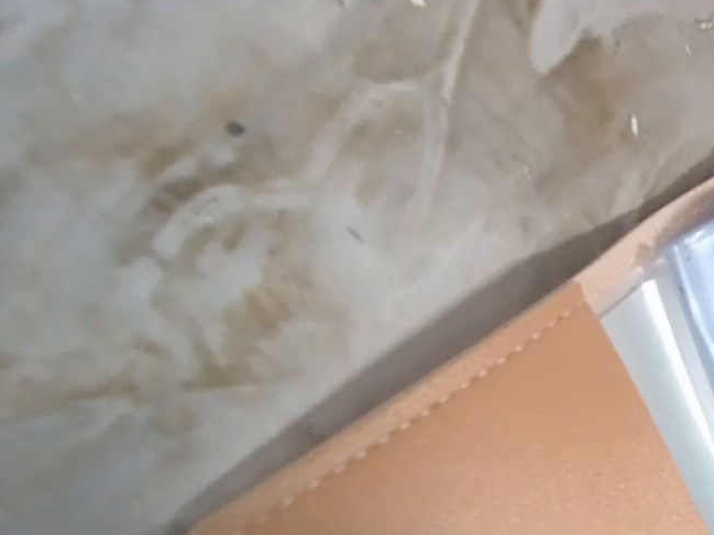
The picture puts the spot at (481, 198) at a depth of 10 centimeters.
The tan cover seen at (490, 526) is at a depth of 9 centimeters.
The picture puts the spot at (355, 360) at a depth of 9 centimeters.
